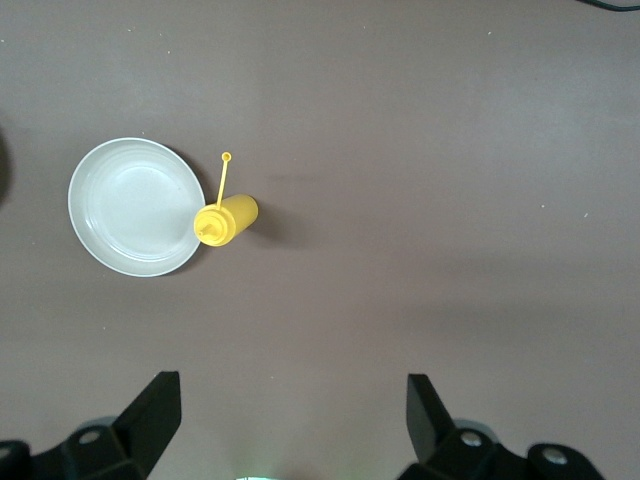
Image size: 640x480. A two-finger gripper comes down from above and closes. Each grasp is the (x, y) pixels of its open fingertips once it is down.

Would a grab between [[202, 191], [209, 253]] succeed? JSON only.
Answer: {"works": true}

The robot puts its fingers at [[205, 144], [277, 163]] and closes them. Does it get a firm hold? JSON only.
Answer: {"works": false, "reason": "off_balance"}

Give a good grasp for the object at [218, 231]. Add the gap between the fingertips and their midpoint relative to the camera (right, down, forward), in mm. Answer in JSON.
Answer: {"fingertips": [[186, 207], [257, 229]], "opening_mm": 86, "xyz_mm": [-115, -27, 446]}

